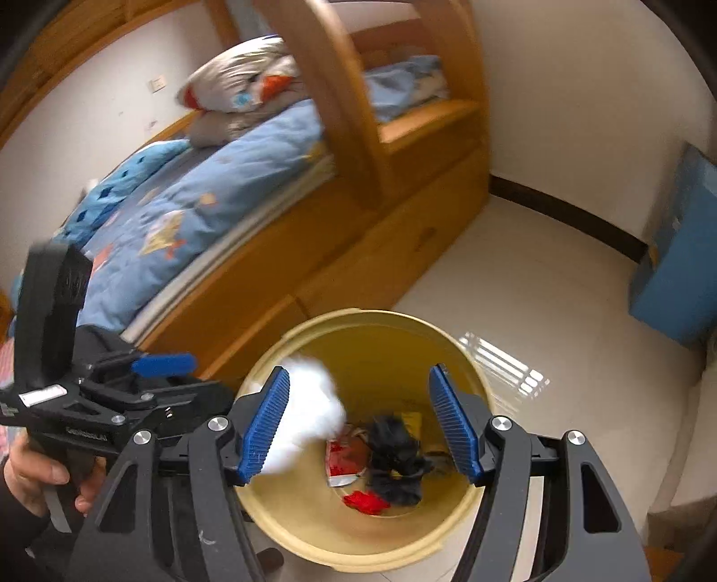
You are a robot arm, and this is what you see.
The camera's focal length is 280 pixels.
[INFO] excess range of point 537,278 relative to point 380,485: 0.206 metres
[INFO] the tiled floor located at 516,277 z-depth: 0.610 metres
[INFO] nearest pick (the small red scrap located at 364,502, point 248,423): point 248,423
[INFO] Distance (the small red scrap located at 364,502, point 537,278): 0.634 metres
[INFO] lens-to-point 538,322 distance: 0.524 metres
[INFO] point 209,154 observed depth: 0.695 metres
